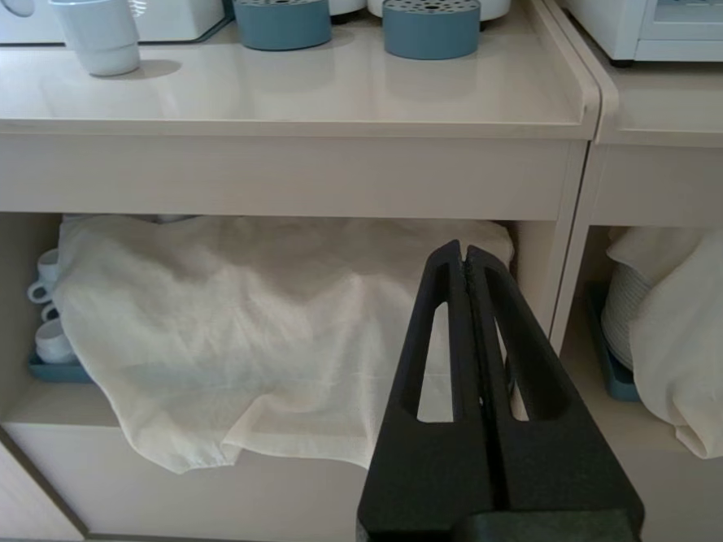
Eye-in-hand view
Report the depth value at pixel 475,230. About 77.6 centimeters
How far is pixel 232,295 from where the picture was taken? About 78.9 centimeters
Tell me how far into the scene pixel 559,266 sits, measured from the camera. About 55.8 centimeters
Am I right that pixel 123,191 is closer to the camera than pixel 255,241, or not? Yes
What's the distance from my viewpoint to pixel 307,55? About 65.3 centimeters
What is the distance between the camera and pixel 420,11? About 60.8 centimeters
